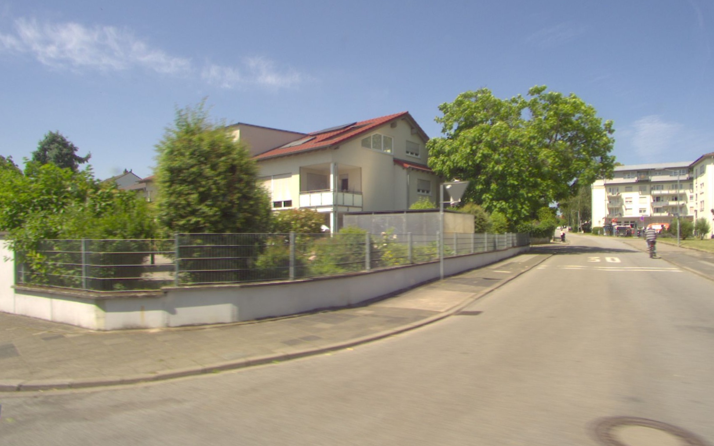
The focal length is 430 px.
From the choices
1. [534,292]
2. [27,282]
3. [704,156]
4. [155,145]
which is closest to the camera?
[155,145]

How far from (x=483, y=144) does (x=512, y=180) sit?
3.08 meters

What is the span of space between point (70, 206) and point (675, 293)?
13729 mm

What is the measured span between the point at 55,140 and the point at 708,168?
293 ft

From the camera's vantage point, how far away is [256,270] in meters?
9.42

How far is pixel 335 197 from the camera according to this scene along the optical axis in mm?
26460

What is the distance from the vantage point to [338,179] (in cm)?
2988

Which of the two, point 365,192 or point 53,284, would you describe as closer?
point 53,284

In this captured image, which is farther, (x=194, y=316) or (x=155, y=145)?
(x=155, y=145)

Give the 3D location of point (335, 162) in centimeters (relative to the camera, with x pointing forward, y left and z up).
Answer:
(2664, 126, 356)

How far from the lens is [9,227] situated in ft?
31.3

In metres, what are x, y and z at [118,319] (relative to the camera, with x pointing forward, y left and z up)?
(7.11, 3.79, -1.49)

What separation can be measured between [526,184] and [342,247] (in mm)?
20475

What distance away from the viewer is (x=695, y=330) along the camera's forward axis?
20.8ft

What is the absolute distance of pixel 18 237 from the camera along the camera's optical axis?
8787 millimetres

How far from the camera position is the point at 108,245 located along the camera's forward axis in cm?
748

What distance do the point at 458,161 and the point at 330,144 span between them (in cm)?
918

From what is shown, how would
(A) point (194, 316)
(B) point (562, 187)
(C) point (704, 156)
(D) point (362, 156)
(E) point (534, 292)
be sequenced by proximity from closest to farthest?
(A) point (194, 316) → (E) point (534, 292) → (D) point (362, 156) → (B) point (562, 187) → (C) point (704, 156)

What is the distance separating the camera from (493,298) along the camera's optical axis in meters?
10.6

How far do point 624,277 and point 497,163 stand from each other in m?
18.8

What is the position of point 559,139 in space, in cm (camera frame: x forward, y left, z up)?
(2882, -1386, 550)

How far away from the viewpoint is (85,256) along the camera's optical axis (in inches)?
295

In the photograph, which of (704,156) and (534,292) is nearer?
(534,292)
